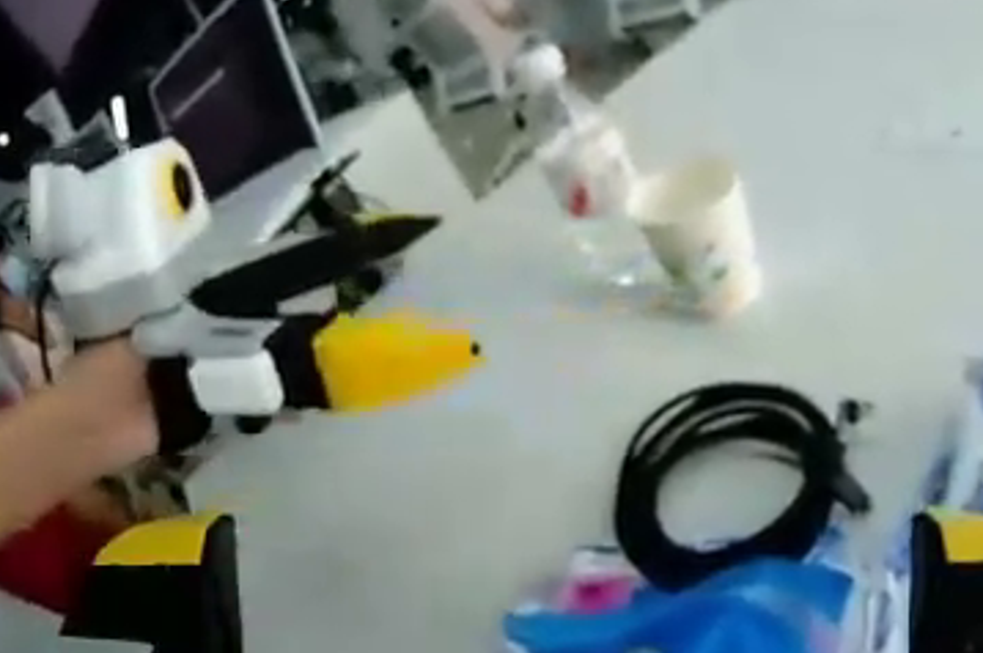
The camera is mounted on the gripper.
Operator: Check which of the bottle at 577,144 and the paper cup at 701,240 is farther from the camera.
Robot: bottle
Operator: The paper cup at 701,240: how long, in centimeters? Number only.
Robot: 9.4
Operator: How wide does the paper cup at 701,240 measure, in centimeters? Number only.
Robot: 5.4
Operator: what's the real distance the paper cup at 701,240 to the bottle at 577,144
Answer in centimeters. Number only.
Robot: 10.4
